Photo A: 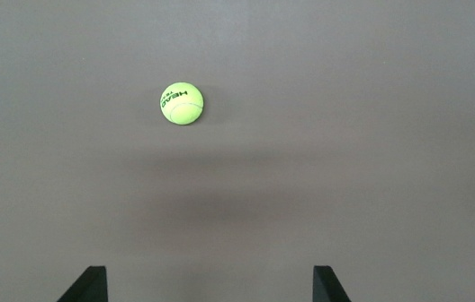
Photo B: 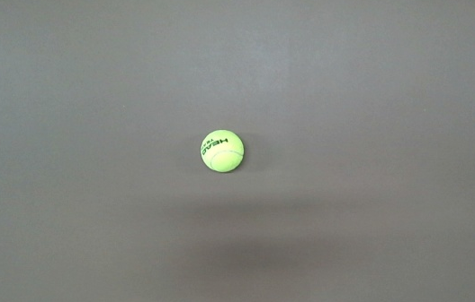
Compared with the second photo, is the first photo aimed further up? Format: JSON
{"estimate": "no"}

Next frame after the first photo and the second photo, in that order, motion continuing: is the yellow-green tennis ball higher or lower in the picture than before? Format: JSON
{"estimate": "lower"}

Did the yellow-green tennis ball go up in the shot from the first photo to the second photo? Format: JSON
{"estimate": "no"}

